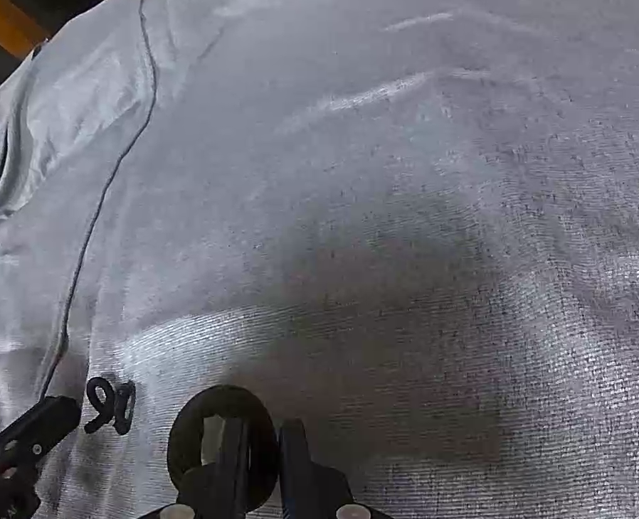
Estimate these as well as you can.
Relative to the surface at (601, 89), how far back does the surface at (153, 138) sit?
A) 0.04 meters B) 0.17 meters C) 0.06 meters D) 0.10 meters
Answer:
B) 0.17 meters
What's the range from the camera to the surface at (524, 38)?
A) 0.39 meters B) 0.09 meters C) 0.83 meters D) 0.18 meters
Answer:
D) 0.18 meters
What's the as-the-crow-flies distance from the surface at (445, 313) to the surface at (153, 138)?
A) 0.82 meters B) 0.48 meters C) 0.28 meters D) 1.41 meters
Answer:
C) 0.28 meters
Distance of the surface at (445, 313) from the lens?
A) 0.29 meters B) 0.14 meters
Answer:
B) 0.14 meters
Of the two, the surface at (319, 247) and the surface at (455, 247), which is closest to the camera?
A) the surface at (319, 247) B) the surface at (455, 247)
Answer:
B) the surface at (455, 247)
Report the depth value at the surface at (376, 140).
A) 0.19 meters B) 0.13 meters C) 0.28 meters
Answer:
A) 0.19 meters
